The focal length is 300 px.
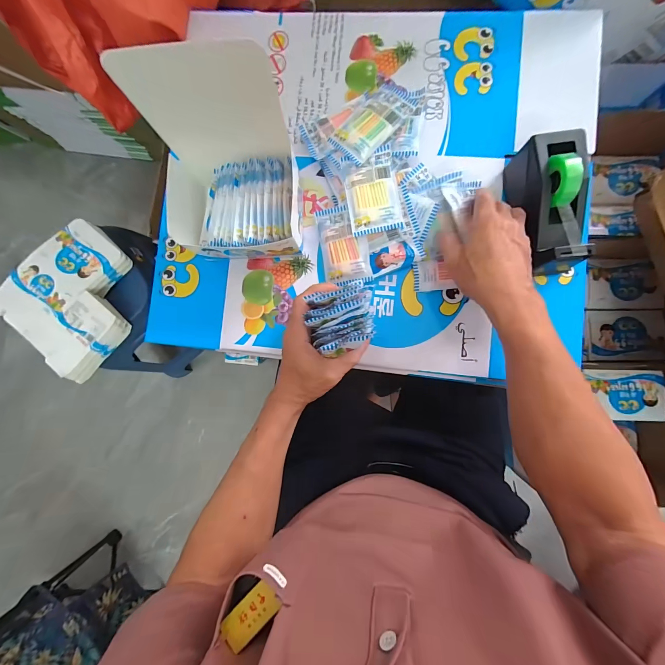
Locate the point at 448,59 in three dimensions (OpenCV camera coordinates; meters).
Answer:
(0.162, -0.381, 0.414)

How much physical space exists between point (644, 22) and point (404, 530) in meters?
0.834

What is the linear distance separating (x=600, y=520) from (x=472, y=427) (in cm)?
20.5

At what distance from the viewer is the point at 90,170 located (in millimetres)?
1164

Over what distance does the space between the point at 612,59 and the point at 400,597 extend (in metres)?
0.868

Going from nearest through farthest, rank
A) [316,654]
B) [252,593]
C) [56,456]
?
[316,654]
[252,593]
[56,456]

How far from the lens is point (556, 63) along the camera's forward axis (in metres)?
0.410

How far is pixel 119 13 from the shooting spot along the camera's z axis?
1.313 ft

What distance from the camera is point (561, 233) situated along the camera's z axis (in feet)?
1.071

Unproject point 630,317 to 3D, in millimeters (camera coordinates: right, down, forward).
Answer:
(594, -30, 590)

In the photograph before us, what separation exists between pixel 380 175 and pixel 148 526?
1.307m

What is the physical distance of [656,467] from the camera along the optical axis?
0.609m

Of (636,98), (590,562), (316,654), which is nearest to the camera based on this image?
(316,654)

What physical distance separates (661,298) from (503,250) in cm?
54.4

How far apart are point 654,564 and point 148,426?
4.155 ft

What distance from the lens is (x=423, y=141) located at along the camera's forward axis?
411 mm

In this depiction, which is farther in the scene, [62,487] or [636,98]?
[62,487]

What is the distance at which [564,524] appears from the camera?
0.281 metres

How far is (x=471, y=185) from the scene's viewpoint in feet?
1.242

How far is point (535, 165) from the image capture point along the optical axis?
336mm

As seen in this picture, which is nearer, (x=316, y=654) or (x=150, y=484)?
(x=316, y=654)

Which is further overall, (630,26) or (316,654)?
(630,26)

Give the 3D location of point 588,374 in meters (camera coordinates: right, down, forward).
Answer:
(0.524, 0.085, 0.606)
